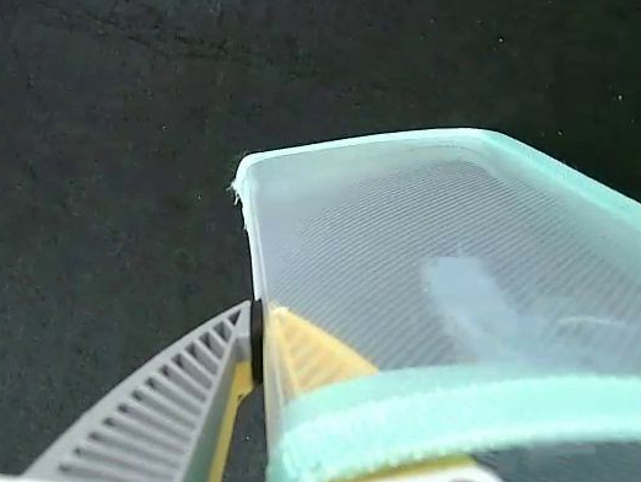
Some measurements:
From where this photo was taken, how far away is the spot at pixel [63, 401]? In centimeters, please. 26.8 cm
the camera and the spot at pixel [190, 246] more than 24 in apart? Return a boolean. False
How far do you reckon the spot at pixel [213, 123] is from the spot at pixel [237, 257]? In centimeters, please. 6.5 cm
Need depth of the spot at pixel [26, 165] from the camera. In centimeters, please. 26.0 cm
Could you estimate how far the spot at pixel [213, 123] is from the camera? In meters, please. 0.261 m
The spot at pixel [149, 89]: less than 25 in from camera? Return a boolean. True
